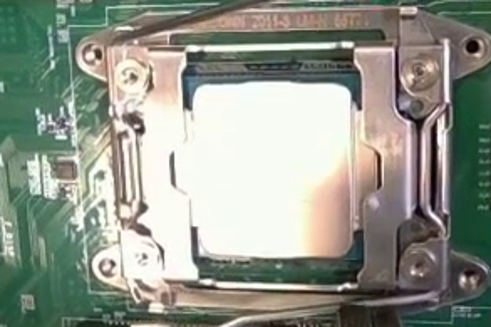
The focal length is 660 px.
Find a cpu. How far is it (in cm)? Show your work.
Pixel: (279, 170)
Edge pixels: (176, 169), (354, 169)
Size in the image = 354 - 176 = 178 px
True size ≈ 4.3 cm
Distance from the camera = focal length * true size / size in the image = 660 * 4.3 / 178 = 15.9 cm
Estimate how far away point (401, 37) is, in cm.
15.3
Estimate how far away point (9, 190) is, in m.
0.18
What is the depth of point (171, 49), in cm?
15.8
